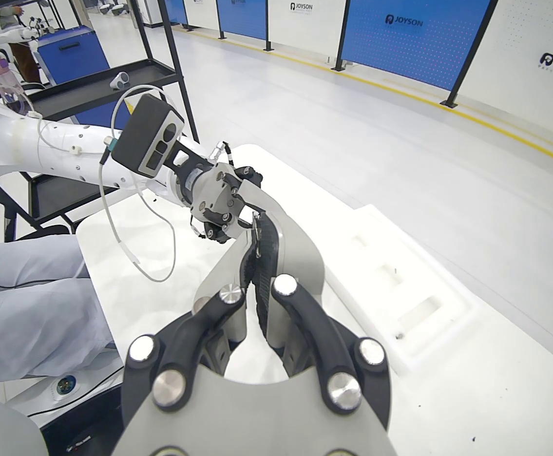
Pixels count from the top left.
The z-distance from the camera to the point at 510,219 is 1.429m.
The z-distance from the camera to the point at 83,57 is 1.331m.
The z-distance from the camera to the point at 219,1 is 4.140m.
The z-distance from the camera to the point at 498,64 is 2.174m.
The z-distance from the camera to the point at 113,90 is 0.810m.
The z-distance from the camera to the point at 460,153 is 1.900m.
